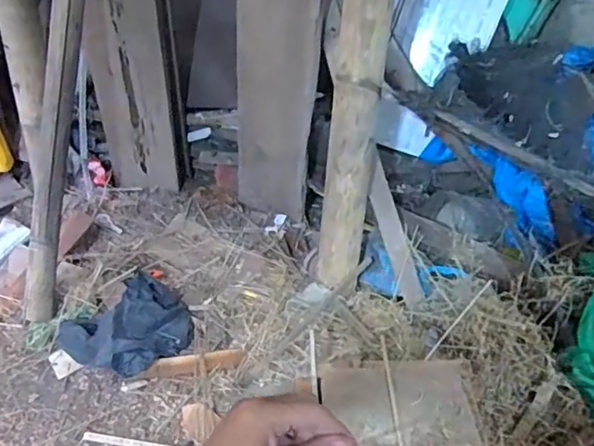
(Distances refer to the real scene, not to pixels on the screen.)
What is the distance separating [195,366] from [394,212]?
49.0 centimetres

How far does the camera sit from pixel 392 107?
134.6cm

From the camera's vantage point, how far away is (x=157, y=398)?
0.998m

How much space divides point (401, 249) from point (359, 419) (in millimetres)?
431

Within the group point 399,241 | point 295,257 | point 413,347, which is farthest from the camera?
point 295,257

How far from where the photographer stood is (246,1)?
3.782 feet

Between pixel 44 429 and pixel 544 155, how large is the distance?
1045mm

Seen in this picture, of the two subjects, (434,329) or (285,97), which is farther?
(285,97)

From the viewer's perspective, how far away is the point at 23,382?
3.316ft

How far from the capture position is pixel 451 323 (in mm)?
1027

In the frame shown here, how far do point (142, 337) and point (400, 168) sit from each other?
72.8 cm

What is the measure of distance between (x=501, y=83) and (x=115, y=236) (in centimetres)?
89.9

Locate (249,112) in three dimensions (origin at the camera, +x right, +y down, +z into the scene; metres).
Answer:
(-0.111, -0.243, 1.270)

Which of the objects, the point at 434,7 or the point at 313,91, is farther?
the point at 434,7

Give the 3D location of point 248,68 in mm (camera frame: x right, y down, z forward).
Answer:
(-107, -323, 1210)

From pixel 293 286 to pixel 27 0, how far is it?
880 mm

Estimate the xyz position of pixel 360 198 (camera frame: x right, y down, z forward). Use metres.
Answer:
(0.115, -0.043, 1.071)

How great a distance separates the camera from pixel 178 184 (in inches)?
56.02

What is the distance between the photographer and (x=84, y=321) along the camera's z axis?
3.583 feet

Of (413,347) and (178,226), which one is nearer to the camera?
(413,347)

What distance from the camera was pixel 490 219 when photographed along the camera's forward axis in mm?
1207

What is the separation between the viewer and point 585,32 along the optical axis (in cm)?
148.6

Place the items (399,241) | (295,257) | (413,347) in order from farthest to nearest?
(295,257) > (399,241) > (413,347)
